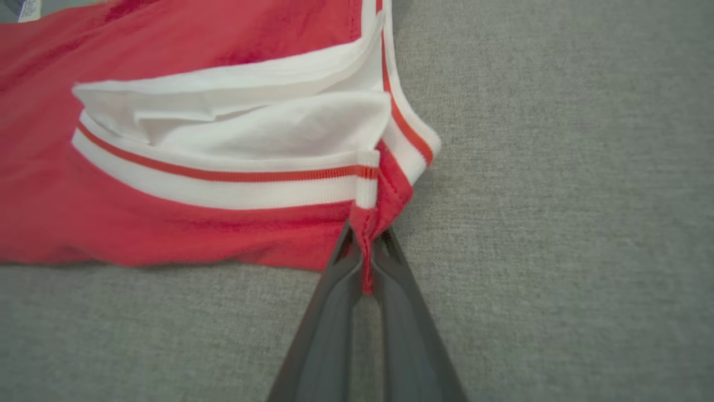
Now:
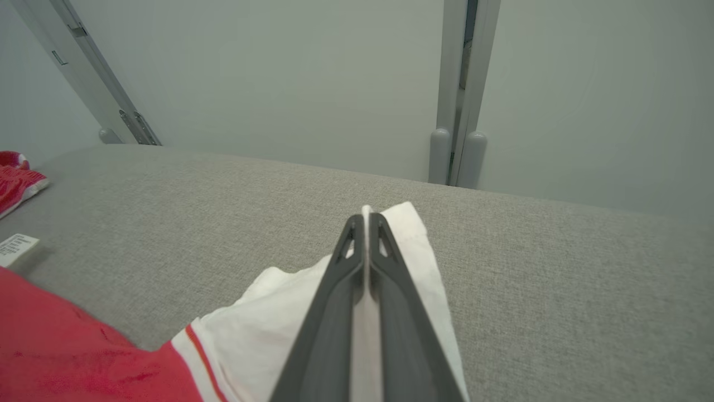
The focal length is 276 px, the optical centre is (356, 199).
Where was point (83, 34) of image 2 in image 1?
out of view
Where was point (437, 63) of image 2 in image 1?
out of view
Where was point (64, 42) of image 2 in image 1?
out of view
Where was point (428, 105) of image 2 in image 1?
out of view
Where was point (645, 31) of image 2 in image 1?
out of view
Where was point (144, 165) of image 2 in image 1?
out of view
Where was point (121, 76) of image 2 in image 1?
out of view
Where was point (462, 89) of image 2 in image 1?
out of view
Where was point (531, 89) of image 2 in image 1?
out of view
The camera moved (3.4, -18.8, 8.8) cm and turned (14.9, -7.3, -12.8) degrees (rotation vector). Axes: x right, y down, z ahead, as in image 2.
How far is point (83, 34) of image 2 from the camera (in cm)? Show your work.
Same point in image 1: out of view, so can't triangulate
Estimated depth ~ 74.1 cm
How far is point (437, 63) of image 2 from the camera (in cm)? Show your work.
Same point in image 1: out of view, so can't triangulate
Estimated depth ~ 48.7 cm
